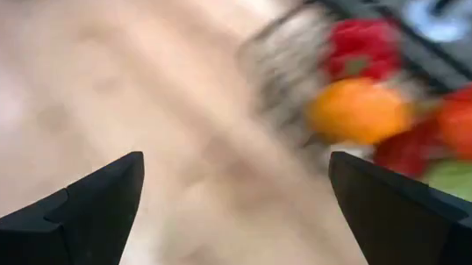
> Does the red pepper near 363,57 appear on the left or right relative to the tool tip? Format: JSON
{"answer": "right"}
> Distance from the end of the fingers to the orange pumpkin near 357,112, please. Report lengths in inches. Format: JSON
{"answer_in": 8}
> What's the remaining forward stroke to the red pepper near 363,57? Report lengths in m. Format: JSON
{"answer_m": 0.19}
